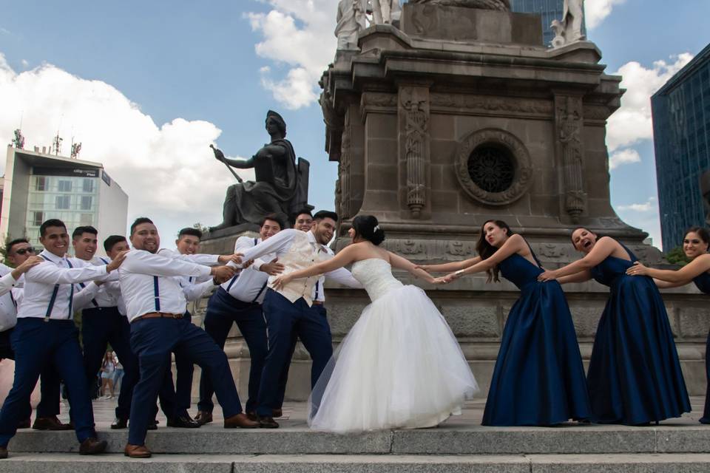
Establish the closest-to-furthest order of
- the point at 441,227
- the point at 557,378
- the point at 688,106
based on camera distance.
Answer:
the point at 557,378 → the point at 441,227 → the point at 688,106

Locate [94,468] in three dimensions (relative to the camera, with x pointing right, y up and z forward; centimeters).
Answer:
(-212, -189, 534)

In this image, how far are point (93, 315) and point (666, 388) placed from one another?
5811mm

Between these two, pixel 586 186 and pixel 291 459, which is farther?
pixel 586 186

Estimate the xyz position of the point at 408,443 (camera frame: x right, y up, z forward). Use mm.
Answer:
(453, -1748, 5547)

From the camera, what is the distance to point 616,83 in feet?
47.6

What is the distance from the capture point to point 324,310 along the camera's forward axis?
25.6ft

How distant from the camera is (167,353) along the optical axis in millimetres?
5820

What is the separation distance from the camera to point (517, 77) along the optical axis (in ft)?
44.4

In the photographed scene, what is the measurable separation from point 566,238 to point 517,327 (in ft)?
23.4

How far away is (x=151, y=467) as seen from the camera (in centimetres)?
526

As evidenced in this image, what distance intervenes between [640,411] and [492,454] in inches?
65.0

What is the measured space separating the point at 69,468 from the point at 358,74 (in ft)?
32.2

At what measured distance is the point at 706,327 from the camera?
40.6 ft

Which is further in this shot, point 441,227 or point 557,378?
point 441,227

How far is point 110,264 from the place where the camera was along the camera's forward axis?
5902 mm

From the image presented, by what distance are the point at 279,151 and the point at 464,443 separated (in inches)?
407

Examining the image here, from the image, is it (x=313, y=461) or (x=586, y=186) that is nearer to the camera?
(x=313, y=461)

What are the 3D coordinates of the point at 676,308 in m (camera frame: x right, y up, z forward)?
(6.10, -1.37, 12.45)

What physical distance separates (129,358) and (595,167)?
10.9m

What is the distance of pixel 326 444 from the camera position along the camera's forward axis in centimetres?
563

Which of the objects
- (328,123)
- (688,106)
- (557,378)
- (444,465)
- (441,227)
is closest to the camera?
(444,465)

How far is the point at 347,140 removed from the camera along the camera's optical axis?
1446cm
